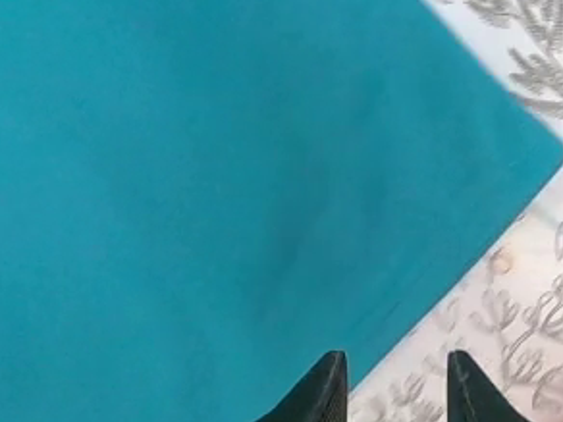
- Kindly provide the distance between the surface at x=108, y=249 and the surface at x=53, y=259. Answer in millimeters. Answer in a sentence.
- The direct distance between the surface at x=108, y=249 and the surface at x=53, y=259 works out to 19 millimeters.
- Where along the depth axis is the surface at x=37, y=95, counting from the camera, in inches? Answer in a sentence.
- From the viewpoint of this photo, the surface at x=37, y=95 is 10.1 inches away.
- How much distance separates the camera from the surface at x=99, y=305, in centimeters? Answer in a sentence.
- Along the camera's viewing axis, the surface at x=99, y=305 is 26.8 centimeters out.
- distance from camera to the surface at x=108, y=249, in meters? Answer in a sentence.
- The surface at x=108, y=249 has a depth from the camera of 0.264 meters.
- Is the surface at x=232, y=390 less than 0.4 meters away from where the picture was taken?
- yes
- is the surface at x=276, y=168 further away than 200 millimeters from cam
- yes
